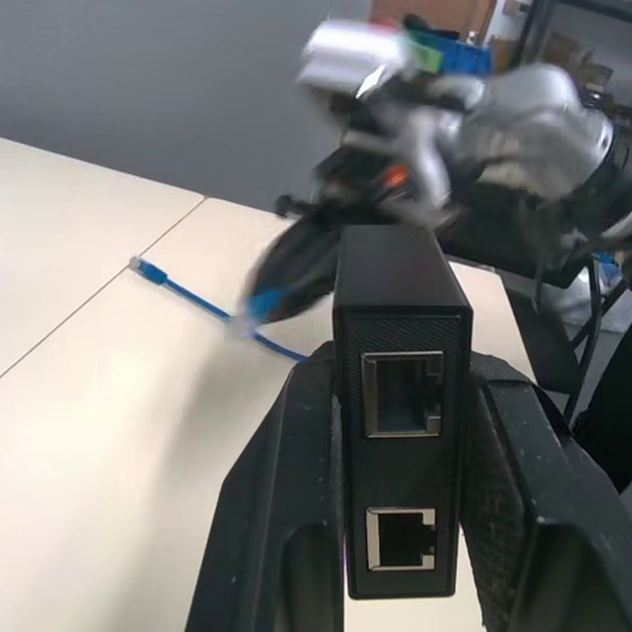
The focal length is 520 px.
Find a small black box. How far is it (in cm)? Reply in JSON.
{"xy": [400, 308], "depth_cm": 7.4}
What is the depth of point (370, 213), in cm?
25.7
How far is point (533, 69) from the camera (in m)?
0.291
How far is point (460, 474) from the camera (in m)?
0.079
